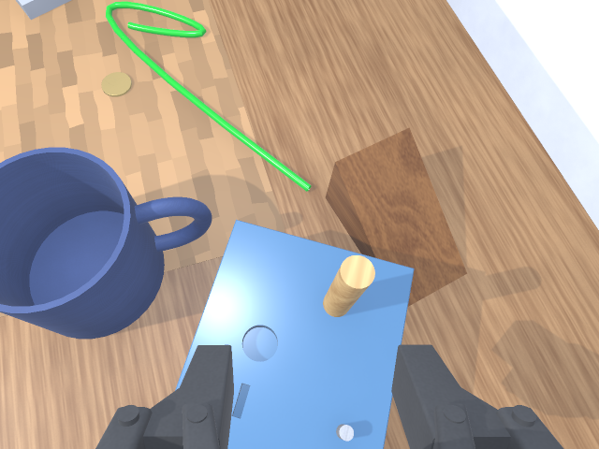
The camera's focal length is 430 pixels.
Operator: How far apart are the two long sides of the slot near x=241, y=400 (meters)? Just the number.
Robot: 0.004
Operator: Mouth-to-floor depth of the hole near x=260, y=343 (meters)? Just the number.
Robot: 0.006
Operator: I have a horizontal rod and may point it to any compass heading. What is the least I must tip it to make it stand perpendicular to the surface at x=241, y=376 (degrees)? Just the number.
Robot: 90
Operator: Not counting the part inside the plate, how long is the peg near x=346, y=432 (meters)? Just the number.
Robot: 0.009
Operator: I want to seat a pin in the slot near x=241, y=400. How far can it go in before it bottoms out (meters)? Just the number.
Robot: 0.005
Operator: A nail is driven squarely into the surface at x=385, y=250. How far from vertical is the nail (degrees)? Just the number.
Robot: 28
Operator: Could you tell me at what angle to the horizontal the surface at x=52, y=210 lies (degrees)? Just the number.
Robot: 90
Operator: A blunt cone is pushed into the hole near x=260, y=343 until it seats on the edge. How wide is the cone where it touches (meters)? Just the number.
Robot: 0.017
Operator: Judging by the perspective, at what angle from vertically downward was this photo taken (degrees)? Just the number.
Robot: 24
